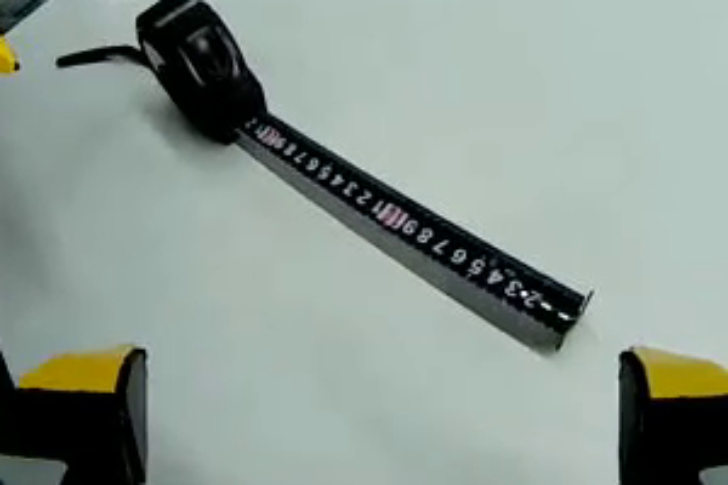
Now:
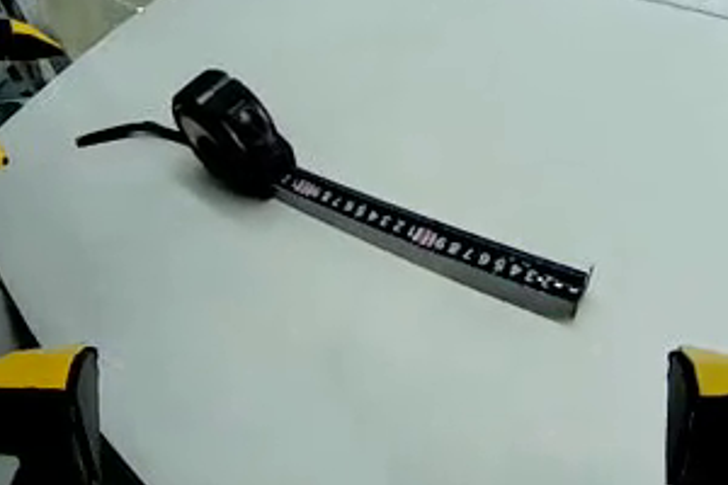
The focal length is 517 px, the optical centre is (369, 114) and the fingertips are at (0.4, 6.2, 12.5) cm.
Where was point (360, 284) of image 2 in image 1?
[319, 258]
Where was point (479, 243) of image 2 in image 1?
[456, 235]
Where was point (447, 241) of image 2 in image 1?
[419, 225]
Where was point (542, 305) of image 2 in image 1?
[524, 330]
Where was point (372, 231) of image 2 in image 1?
[333, 200]
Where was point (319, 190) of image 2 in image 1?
[283, 141]
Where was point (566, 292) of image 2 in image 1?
[555, 318]
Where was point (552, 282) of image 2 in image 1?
[538, 301]
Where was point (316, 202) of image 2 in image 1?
[278, 155]
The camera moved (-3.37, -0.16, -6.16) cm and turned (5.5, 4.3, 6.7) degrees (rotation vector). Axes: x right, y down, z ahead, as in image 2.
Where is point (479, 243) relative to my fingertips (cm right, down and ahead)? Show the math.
Same point in image 1: (456, 235)
Lens distortion: small
Without the rotation = (456, 235) rotated by (-5.5, -4.3, -6.7) degrees = (435, 278)
Parallax in x = 435 - 479 = -44 px
Pixels from centre = 435 - 369 = 66 px
Depth = (focal length * move right - pixels from centre * move ahead) / parallax = (517 * (-3.37) - 66 * (-6.16)) / (-44) = (-1742.29 - (-406.56)) / (-44) = -1335.73 / (-44) = 30.4 cm
Right of the camera ~ 6.7 cm
Down from the camera ~ 7.9 cm
From the fingertips = (right, down, depth) - fingertips = (6.7, 7.9, 30.4) - (0.4, 6.2, 12.5) = (6.3, 1.7, 17.9) cm
Would the fingertips close on that exact spot? no
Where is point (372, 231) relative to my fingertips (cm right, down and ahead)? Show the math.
Same point in image 1: (333, 200)
Lens distortion: small
Without the rotation = (333, 200) rotated by (-5.5, -4.3, -6.7) degrees = (306, 259)
Parallax in x = 306 - 372 = -66 px
Pixels from centre = 306 - 369 = -63 px
Depth = (focal length * move right - pixels from centre * move ahead) / parallax = (517 * (-3.37) - (-63) * (-6.16)) / (-66) = (-1742.29 - 388.08) / (-66) = -2130.37 / (-66) = 32.3 cm
Right of the camera = (x - centre x) * depth / focal length = (372 - 369) * 32.3 / 517 = 0.2 cm
Down from the camera = (y - centre y) * depth / focal length = (231 - 114) * 32.3 / 517 = 7.3 cm
From the fingertips = (right, down, depth) - fingertips = (0.2, 7.3, 32.3) - (0.4, 6.2, 12.5) = (-0.2, 1.1, 19.8) cm
Would the fingertips close on that exact spot? no
